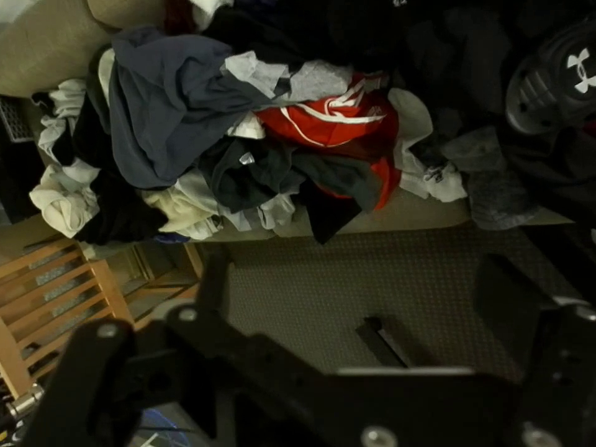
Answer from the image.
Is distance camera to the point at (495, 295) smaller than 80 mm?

No

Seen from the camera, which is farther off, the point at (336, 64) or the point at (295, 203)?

The point at (295, 203)

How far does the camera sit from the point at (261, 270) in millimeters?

2033 mm

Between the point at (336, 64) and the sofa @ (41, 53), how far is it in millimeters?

838 mm

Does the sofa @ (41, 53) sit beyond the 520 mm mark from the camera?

Yes

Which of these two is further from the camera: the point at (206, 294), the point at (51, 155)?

The point at (51, 155)

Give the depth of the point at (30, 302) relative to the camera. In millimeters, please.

1680 mm

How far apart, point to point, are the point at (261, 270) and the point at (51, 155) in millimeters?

1002 mm

